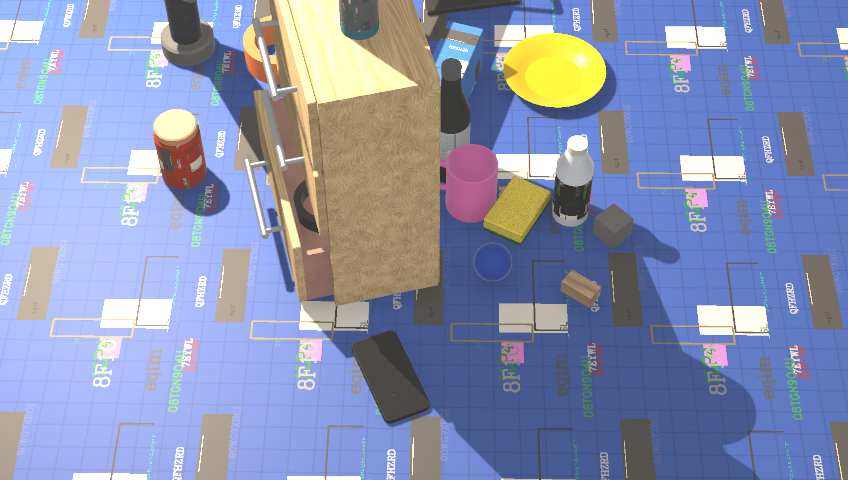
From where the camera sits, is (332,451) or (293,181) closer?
(332,451)

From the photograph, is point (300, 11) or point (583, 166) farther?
point (583, 166)

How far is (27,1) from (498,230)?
95.3cm

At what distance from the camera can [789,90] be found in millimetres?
2487

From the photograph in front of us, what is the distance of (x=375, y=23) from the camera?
6.372ft

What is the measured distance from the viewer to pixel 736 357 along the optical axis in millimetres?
2168

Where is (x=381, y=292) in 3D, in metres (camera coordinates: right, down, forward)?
(-0.063, 0.077, 2.228)

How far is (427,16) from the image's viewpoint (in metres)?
2.596

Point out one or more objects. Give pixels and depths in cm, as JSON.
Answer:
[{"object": "ball", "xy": [492, 262], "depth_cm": 221.0}, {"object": "phone", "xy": [390, 376], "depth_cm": 214.1}]

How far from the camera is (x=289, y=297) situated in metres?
2.236

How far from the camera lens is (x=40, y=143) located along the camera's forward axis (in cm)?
242.3

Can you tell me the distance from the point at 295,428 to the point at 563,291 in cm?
44.7

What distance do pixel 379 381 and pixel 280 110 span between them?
0.473 metres

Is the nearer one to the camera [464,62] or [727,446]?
[727,446]

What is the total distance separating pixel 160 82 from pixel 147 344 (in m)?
0.521

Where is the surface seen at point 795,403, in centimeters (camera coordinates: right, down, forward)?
(52.0, 22.9, 212.1)

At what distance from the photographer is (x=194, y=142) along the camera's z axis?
2293 mm

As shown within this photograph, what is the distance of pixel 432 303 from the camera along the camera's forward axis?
2.228m
